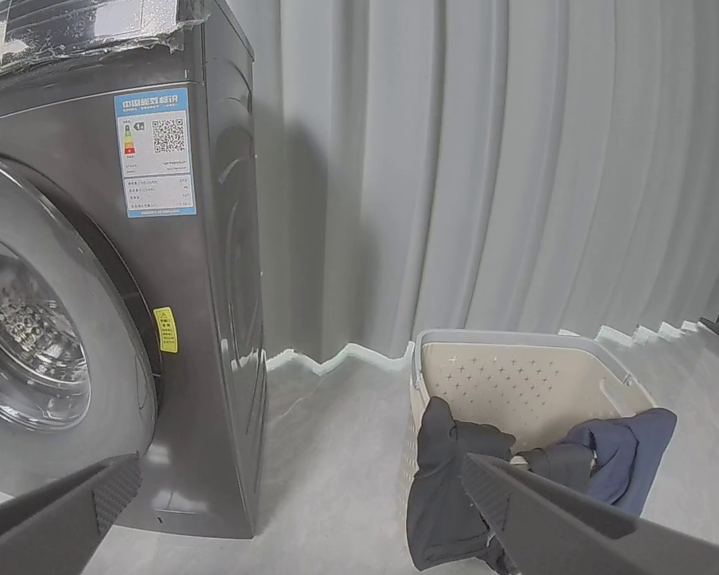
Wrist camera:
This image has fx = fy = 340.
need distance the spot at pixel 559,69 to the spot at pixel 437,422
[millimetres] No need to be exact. About 957 mm.
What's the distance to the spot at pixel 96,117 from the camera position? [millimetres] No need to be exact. The depth is 219 mm.
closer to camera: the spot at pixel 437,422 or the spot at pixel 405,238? I'd say the spot at pixel 437,422.
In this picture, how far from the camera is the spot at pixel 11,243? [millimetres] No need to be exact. I'd say 219 mm.
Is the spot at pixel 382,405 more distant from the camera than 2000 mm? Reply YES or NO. NO
